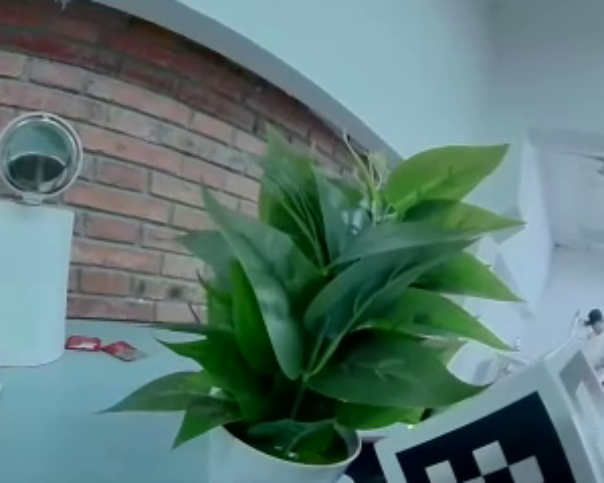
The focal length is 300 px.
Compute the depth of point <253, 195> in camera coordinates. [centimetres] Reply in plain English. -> Point <253, 195> lies at roughly 81.0 cm from the camera.
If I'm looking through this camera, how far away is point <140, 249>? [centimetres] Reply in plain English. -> Point <140, 249> appears at a camera distance of 60.2 cm.
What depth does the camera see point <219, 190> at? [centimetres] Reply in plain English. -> Point <219, 190> appears at a camera distance of 73.6 cm.
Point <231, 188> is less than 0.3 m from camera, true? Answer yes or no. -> No
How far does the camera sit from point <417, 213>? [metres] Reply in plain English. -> Point <417, 213> has a depth from the camera of 0.186 m.
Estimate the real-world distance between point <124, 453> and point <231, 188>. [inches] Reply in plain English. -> Taking depth into account, point <124, 453> and point <231, 188> are 25.7 in apart.
